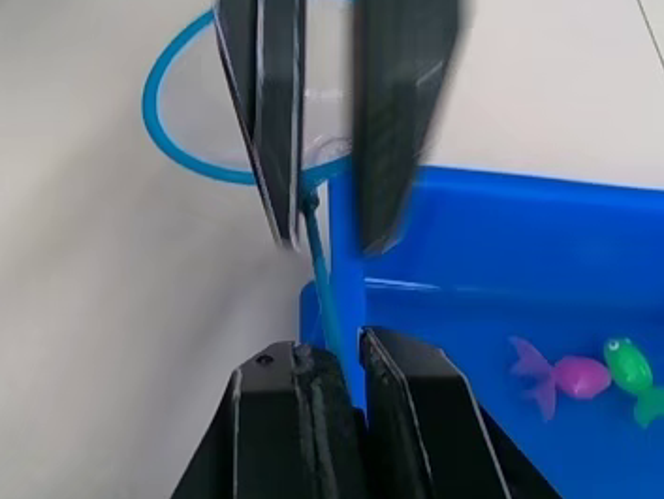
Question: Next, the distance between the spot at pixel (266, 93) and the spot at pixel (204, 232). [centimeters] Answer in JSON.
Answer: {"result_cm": 19.7}

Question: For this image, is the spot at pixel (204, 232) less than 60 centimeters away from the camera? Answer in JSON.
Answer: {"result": true}

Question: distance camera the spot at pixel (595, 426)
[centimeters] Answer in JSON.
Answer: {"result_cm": 27.2}

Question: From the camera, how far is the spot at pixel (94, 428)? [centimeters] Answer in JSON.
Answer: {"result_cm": 24.8}

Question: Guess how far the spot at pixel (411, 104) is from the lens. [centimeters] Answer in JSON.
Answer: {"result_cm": 10.8}

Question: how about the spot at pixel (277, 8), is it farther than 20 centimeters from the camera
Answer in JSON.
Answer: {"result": false}

